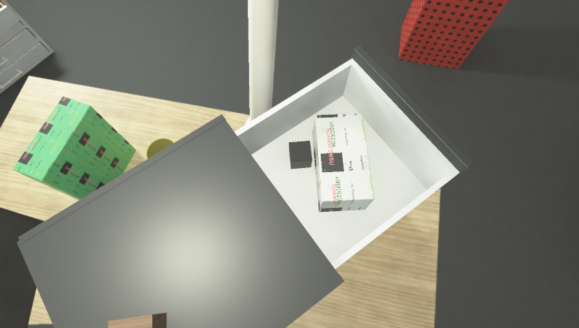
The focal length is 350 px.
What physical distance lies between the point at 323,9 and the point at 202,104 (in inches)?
36.89

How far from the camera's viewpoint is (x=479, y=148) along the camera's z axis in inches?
70.44

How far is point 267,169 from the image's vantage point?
1.829 ft

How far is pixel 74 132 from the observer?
24.85 inches

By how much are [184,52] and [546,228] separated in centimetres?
206.7

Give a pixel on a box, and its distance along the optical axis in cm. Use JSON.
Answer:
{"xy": [341, 162], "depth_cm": 49.2}

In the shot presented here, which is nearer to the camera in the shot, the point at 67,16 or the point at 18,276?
the point at 18,276

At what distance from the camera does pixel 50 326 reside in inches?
27.44

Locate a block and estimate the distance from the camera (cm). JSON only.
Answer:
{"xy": [300, 154], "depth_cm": 53.1}

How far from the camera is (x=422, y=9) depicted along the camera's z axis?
5.348 feet

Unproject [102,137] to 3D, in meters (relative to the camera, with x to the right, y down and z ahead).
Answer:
(-0.379, -0.055, 0.707)

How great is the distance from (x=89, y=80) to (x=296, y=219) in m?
1.948

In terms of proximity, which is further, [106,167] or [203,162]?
[106,167]

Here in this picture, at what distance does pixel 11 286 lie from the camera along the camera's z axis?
0.592 metres

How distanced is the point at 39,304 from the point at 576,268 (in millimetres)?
2016

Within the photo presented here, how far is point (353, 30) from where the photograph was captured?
6.738 feet

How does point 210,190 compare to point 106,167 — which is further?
point 106,167

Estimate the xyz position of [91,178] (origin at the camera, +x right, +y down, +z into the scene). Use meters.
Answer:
(-0.407, 0.030, 0.717)

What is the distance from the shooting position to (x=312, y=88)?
510 mm
